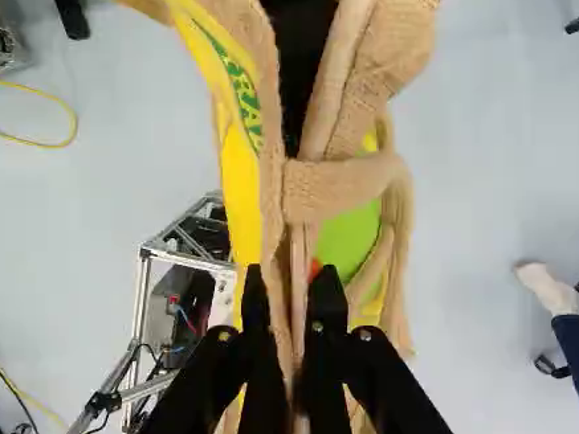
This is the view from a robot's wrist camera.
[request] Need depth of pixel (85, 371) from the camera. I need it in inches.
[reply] 60.2
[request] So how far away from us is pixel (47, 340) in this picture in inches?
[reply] 58.5
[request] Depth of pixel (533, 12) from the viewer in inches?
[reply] 39.1
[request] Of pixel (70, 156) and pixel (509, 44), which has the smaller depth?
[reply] pixel (509, 44)
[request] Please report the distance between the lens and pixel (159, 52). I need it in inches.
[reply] 41.9
